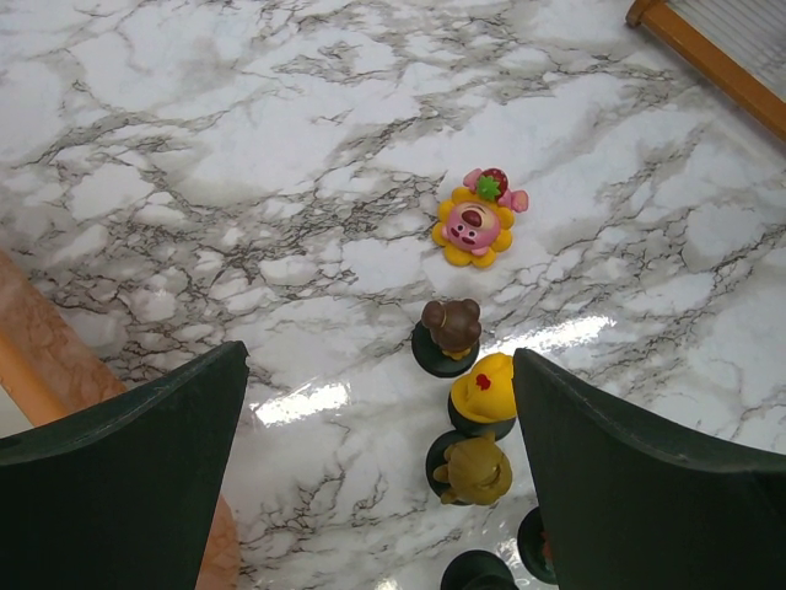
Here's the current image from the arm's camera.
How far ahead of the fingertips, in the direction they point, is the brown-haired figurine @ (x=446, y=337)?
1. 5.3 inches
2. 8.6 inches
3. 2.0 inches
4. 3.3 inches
4
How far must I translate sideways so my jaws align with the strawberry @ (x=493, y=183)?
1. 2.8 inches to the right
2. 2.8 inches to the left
1
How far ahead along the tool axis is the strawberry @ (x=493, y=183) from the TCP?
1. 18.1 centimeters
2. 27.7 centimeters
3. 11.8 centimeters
1
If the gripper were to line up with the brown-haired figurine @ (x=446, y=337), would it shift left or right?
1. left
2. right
2
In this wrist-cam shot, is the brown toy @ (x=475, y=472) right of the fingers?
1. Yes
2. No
1
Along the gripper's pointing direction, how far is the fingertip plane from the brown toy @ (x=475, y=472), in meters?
0.014 meters.
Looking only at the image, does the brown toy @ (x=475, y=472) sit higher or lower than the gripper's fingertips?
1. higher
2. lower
2
